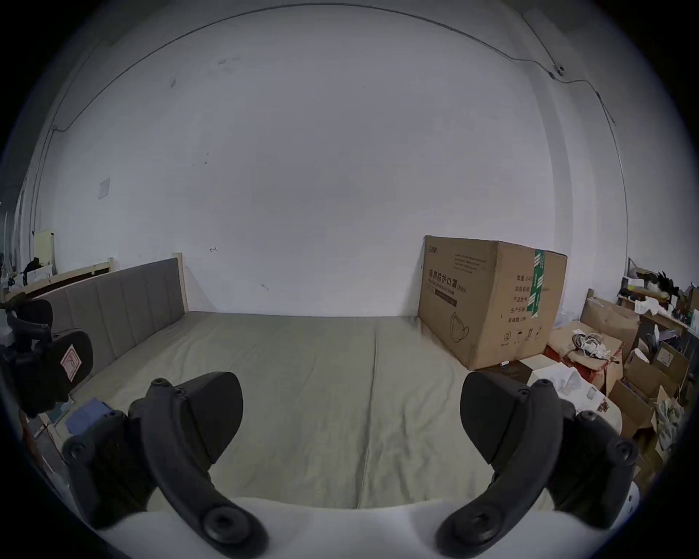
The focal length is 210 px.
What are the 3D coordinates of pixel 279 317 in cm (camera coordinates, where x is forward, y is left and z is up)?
(113.5, 40.5, -21.7)

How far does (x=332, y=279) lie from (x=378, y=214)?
443 millimetres

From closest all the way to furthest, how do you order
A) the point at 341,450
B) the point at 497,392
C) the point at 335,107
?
the point at 497,392, the point at 341,450, the point at 335,107

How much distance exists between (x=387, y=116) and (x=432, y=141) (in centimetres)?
30.9

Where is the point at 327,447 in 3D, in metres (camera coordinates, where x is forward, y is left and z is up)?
(0.375, 0.051, -0.388)

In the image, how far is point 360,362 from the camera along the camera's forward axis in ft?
2.430

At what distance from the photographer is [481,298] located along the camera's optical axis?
0.665 metres

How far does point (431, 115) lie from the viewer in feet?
3.147

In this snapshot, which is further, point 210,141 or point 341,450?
point 210,141

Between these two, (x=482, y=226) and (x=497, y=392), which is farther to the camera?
(x=482, y=226)

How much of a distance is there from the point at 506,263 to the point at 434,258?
0.482 m

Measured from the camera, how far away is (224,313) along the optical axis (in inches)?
44.05

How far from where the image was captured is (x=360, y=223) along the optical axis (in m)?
1.114

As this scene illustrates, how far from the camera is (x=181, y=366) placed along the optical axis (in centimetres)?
56.3

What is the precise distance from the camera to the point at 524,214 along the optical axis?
3.711 feet

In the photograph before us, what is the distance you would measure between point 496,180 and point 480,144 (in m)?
0.269

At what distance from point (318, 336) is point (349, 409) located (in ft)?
1.523

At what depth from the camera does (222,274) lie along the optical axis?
1.096 m

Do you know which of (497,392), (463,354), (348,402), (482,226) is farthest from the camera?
(482,226)

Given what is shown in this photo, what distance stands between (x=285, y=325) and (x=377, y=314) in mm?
540

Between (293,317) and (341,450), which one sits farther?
(293,317)

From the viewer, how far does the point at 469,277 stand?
74.2 cm

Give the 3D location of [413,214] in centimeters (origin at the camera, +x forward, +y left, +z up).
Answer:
(112.1, -36.9, 37.9)
